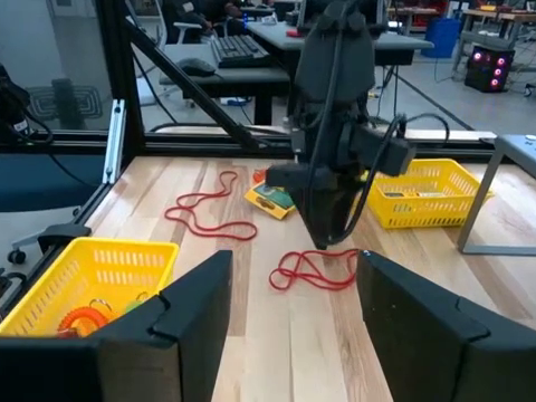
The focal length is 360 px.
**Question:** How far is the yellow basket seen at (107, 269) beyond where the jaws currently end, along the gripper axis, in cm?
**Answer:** 23.8 centimetres

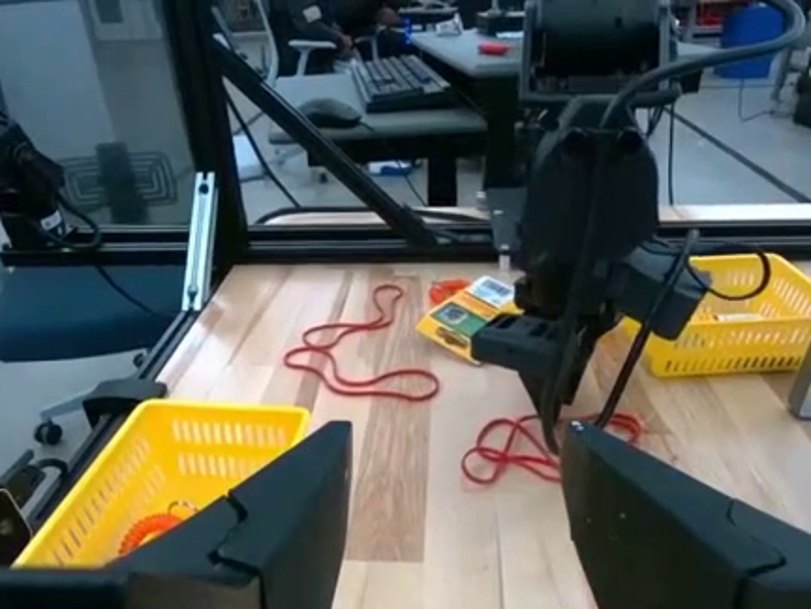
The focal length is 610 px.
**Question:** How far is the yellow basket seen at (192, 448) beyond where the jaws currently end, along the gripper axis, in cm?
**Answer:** 24.8 centimetres

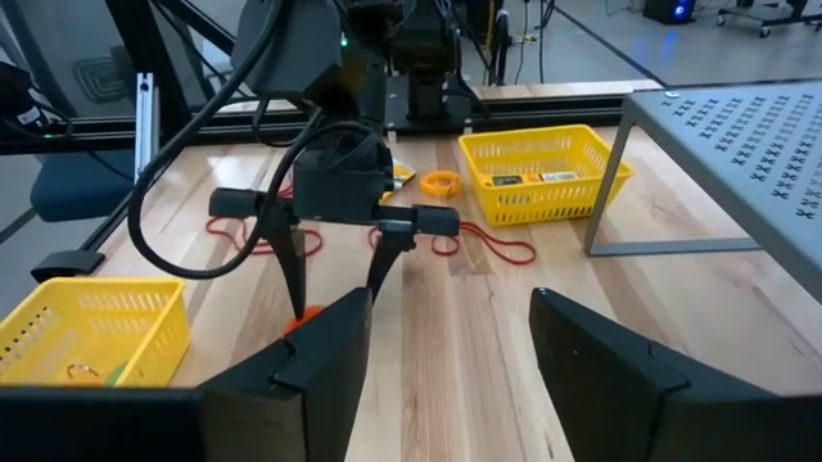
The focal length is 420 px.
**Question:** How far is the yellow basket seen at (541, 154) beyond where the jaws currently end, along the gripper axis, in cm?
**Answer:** 40.5 centimetres

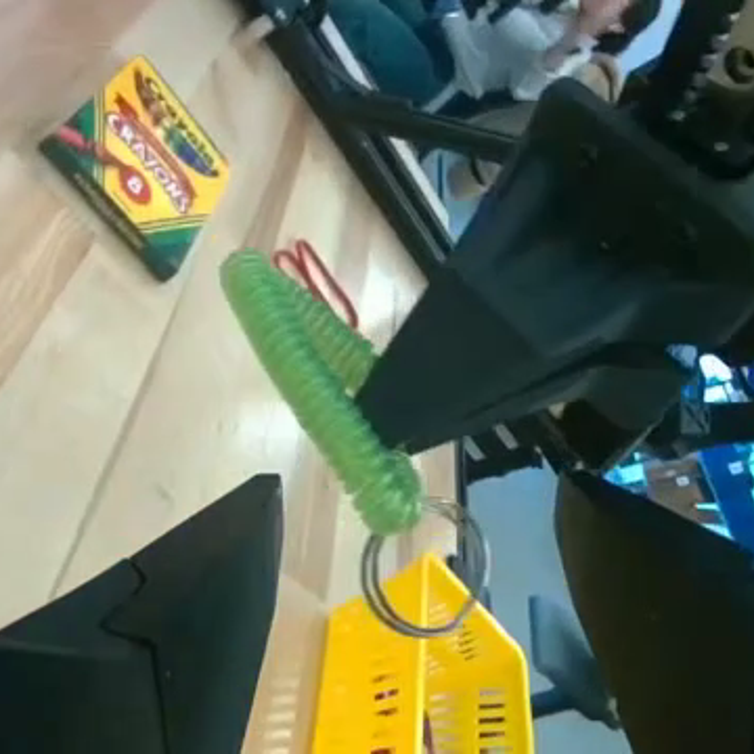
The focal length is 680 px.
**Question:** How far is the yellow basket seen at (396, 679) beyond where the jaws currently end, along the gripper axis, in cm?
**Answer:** 10.8 centimetres

